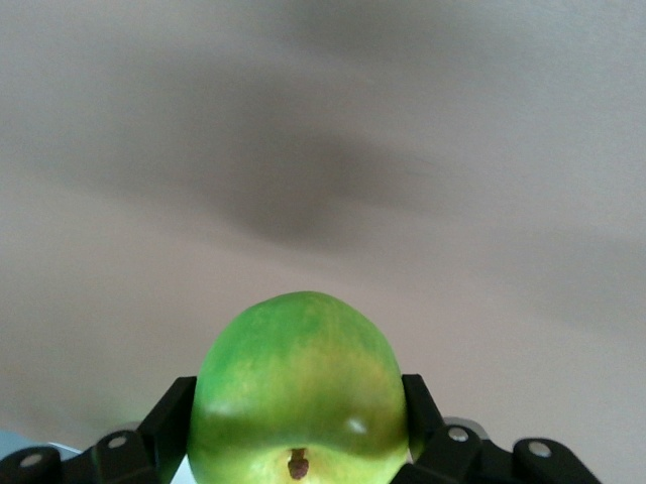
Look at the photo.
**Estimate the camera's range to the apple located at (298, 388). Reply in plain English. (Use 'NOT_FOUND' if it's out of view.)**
Maybe 120 mm.

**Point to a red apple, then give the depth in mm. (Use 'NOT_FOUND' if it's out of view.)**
NOT_FOUND

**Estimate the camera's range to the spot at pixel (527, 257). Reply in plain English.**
Estimated at 299 mm.

